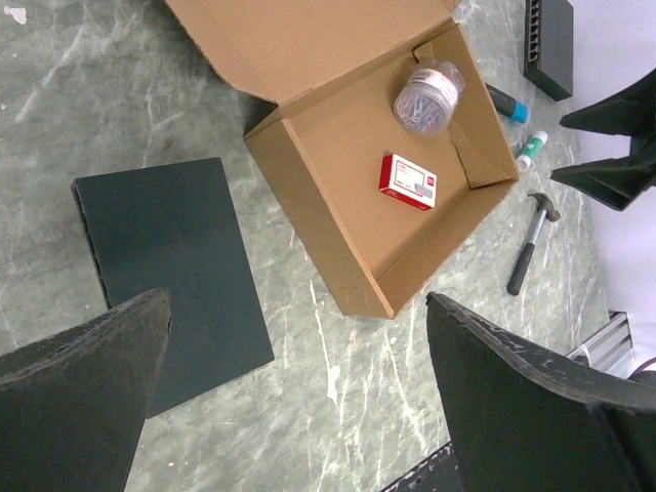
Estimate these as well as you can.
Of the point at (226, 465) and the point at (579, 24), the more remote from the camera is the point at (579, 24).
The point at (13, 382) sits 72 mm from the camera.
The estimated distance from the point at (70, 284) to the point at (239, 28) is 216 mm.
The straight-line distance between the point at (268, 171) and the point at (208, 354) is 154 mm.
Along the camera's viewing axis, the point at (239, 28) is 324 mm out.
